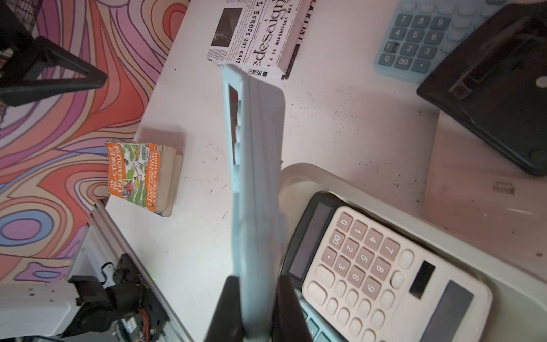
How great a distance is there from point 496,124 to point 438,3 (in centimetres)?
16.9

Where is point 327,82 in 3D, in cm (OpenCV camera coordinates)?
(8.8, -13.8, 37.8)

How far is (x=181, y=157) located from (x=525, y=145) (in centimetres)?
52.5

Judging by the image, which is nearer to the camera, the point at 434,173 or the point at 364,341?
the point at 364,341

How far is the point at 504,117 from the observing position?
0.765 feet

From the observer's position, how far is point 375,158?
1.085 ft

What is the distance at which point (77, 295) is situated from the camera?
0.400 metres

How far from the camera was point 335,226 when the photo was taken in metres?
0.284

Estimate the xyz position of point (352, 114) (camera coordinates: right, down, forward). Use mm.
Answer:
(120, -82, 352)

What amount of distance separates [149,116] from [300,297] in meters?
0.551

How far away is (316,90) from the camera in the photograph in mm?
385

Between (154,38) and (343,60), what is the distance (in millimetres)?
517

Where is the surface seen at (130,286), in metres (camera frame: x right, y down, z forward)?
(-0.307, 0.230, 0.488)

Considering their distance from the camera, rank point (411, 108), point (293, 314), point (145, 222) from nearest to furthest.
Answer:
point (293, 314), point (411, 108), point (145, 222)

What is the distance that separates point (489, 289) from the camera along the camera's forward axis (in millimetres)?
203

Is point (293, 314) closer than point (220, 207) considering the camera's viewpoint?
Yes

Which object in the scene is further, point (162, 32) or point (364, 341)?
point (162, 32)

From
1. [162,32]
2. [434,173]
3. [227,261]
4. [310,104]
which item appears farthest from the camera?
[162,32]

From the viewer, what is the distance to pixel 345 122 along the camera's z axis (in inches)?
14.02

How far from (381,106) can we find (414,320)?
0.243 meters

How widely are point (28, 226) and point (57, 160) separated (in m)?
0.177

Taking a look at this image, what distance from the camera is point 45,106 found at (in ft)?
1.579

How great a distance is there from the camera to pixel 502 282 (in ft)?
0.509
